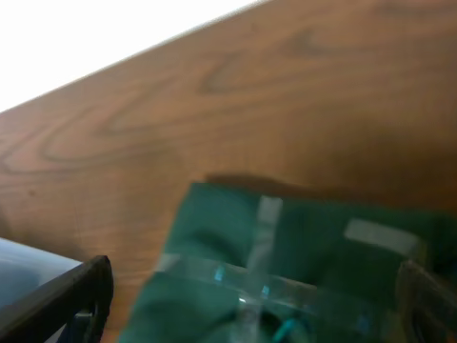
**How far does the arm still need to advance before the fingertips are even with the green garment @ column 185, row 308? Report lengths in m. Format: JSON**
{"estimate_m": 0.047}

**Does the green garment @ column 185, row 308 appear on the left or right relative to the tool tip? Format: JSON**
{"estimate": "left"}

